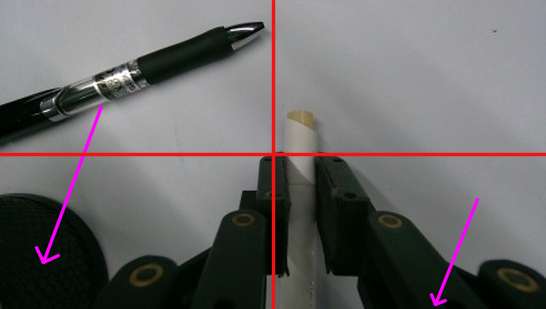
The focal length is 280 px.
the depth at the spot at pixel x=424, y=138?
The camera is 11.3 centimeters from the spot at pixel x=424, y=138.
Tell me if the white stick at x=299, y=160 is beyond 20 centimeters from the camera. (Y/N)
N
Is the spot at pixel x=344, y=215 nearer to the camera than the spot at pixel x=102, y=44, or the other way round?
Going with the spot at pixel x=344, y=215.
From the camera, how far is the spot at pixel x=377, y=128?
It's roughly 11.4 centimeters from the lens.
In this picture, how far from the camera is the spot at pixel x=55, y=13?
Roughly 13.1 centimeters from the viewpoint.
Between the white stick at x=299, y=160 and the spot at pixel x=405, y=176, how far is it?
It comes to 4.8 centimeters.
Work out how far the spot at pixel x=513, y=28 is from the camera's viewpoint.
11.9 centimeters or so.
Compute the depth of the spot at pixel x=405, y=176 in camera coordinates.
Looks like 11.0 centimeters.
